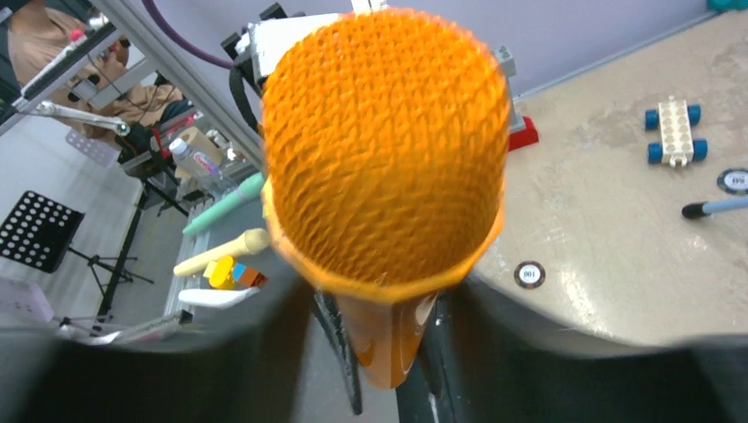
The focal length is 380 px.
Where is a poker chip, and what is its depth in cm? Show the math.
Location: (528, 272)
Edge pixels: (514, 274), (544, 274)
Span in pixels = 544 - 514 = 30 px
Actual span ≈ 3.8 cm
Distance = focal length * actual span / span in pixels = 380 * 3.8 / 30 = 48.1 cm
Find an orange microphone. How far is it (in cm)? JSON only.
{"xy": [385, 96], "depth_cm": 6.6}
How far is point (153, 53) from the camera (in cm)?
55.4
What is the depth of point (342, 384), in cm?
53.2
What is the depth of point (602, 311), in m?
0.450
